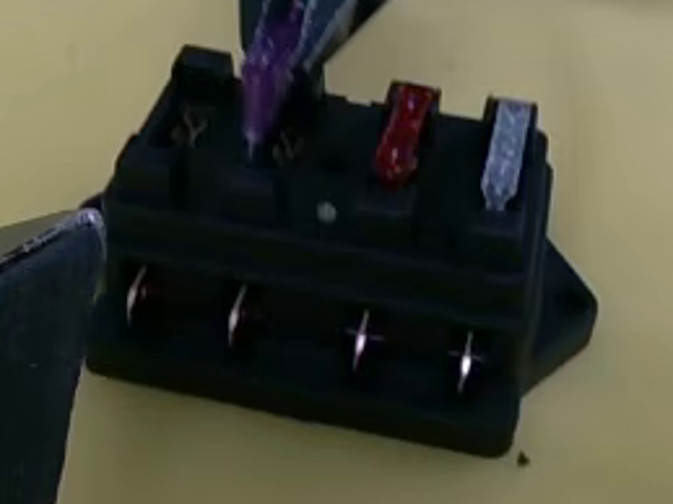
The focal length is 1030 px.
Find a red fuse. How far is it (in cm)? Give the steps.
Pixel: (411, 102)
Endpoints: (391, 185), (416, 86)
Apparent span = √((416 - 391)² + (185 - 86)²) = 102 px
True span ≈ 1.5 cm
Distance from the camera = focal length · true span / apparent span = 1030 · 1.5 / 102 = 15.1 cm
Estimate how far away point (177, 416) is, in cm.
15.0
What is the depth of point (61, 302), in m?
0.091
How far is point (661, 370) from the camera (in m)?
0.163
